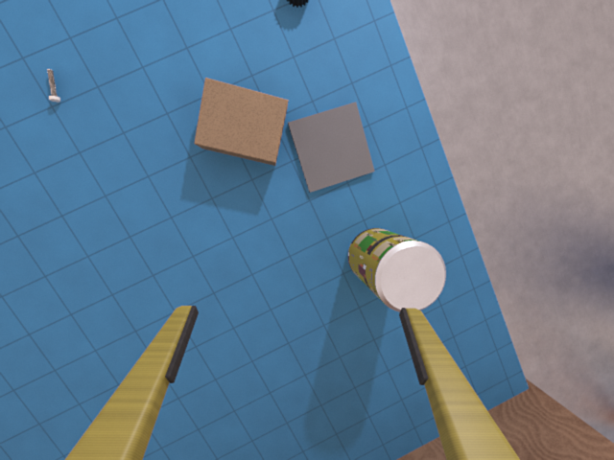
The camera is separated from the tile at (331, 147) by 343 mm.
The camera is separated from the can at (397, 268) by 262 mm.
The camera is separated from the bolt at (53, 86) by 299 mm.
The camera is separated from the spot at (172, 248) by 342 mm.
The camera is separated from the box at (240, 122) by 298 mm.
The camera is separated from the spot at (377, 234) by 324 mm.
